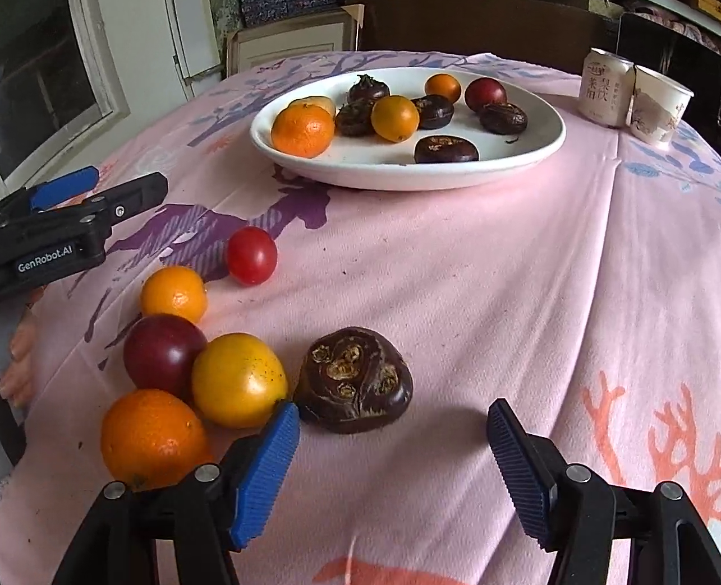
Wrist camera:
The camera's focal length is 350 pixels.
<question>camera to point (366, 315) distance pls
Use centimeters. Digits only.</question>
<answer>15.8</answer>
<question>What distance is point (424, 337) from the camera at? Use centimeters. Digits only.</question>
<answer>14.6</answer>
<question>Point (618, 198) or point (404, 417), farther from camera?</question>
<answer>point (618, 198)</answer>
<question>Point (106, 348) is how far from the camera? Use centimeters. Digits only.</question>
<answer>16.7</answer>
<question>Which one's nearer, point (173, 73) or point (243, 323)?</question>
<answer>point (243, 323)</answer>
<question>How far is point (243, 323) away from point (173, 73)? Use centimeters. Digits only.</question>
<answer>151.4</answer>
